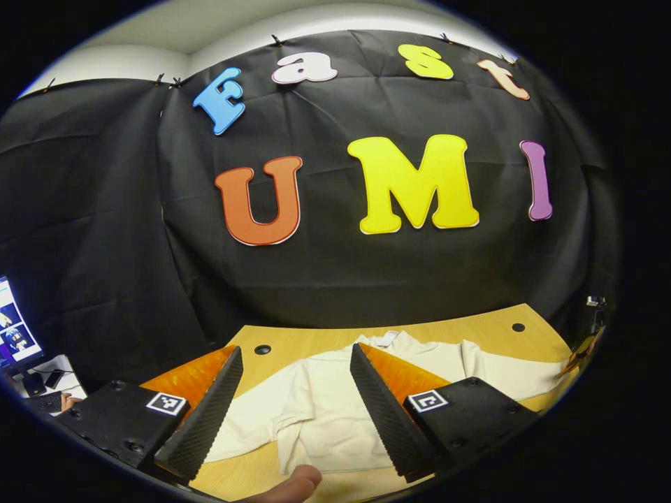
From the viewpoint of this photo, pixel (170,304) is 68.9 cm away.
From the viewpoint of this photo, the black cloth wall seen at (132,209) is 55.5 cm away.
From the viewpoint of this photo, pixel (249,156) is 61.7 cm away.
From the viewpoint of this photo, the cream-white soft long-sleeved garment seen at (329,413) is 31.8 cm away.
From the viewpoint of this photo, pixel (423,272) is 59.5 cm away.
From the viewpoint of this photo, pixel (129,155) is 49.9 cm away.
